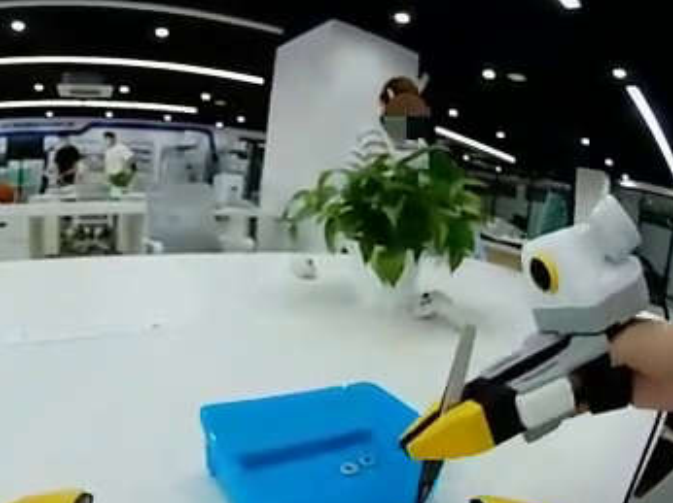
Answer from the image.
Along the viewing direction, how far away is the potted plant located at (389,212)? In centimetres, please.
70.6 centimetres
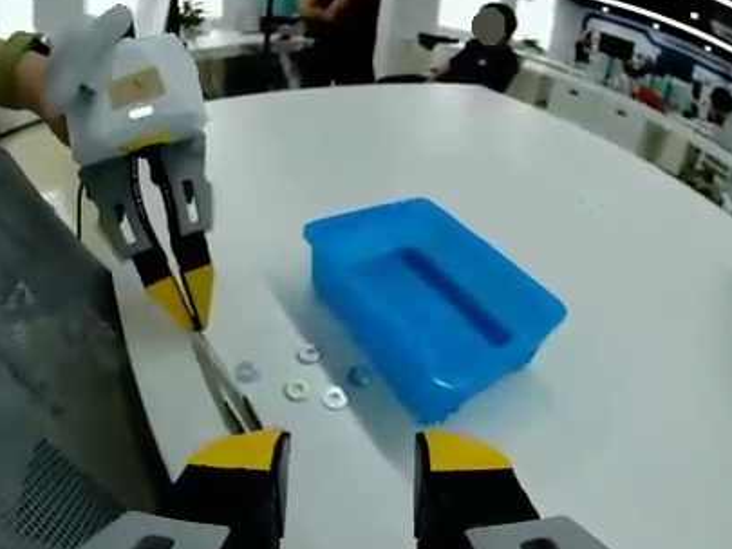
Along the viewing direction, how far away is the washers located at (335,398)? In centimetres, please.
23.0 centimetres
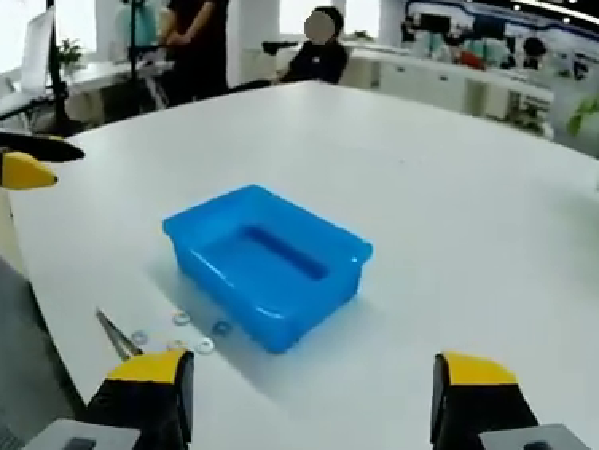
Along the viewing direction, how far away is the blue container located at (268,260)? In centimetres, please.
34.7 centimetres
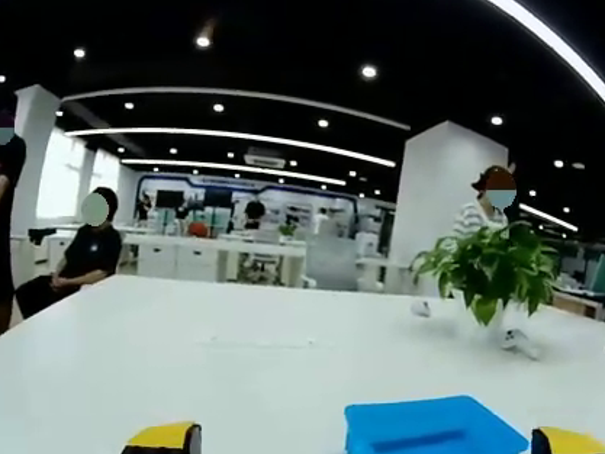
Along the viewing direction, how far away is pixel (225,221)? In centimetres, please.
538.5 centimetres
